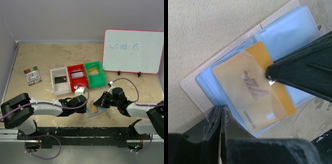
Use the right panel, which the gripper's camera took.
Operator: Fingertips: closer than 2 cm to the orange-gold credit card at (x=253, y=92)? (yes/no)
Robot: no
